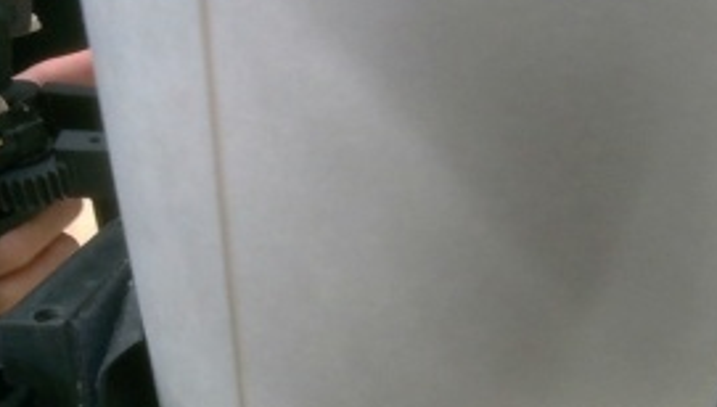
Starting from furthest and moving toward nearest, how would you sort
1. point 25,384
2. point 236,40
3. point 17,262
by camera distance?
1. point 17,262
2. point 25,384
3. point 236,40

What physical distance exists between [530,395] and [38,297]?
0.057 metres

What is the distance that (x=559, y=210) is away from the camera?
44 millimetres

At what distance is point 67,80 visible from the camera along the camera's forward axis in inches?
7.29

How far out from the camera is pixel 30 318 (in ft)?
0.214

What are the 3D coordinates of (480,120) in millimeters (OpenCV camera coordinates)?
(9, -6, 41)

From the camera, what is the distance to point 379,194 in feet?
0.145

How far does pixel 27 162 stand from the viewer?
0.536ft

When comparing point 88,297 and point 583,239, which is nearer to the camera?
point 583,239

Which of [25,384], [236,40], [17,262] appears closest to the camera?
[236,40]

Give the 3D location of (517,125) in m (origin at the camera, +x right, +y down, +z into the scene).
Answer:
(0.011, -0.006, 0.041)

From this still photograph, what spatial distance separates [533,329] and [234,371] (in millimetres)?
29

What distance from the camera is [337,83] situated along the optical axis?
41mm

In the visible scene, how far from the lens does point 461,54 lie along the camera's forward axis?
3.9 centimetres

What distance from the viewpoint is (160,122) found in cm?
4.9

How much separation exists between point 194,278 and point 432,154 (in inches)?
1.03

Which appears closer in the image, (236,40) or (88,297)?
(236,40)

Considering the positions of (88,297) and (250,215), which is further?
(88,297)

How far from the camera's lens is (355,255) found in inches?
1.84

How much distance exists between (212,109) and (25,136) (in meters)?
0.143

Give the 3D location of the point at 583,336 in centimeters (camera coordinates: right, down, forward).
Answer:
(2.0, 1.2, 5.0)
